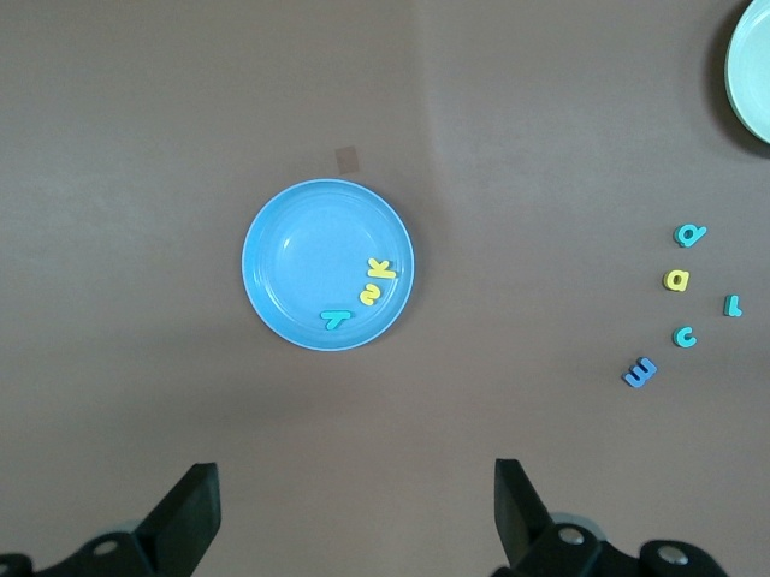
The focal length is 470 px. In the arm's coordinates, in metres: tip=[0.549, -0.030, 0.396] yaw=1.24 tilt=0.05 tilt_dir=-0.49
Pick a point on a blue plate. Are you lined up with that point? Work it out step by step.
Blue plate: at (321, 285)
Going straight down, the gripper lands at: (383, 301)
Gap right in the image ≈ -0.072 m
Gap up in the image ≈ 0.020 m
Image right, in the arm's axes = (cos(yaw), sin(yaw)) = (cos(1.24), sin(1.24)) = (0.325, 0.946)
Image up, in the arm's axes = (-sin(yaw), cos(yaw)) = (-0.946, 0.325)
Move = gap right × image right + gap up × image up = -0.072 × (0.325, 0.946) + 0.020 × (-0.946, 0.325) = (-0.042, -0.062) m
Target = tip + move = (0.549, -0.030) + (-0.042, -0.062) = (0.507, -0.092) m
Distance to move = √((-0.042)² + (-0.062)²) = 0.075 m
Lined up (within 0.02 m)? 0.075 ≥ 0.02, so no
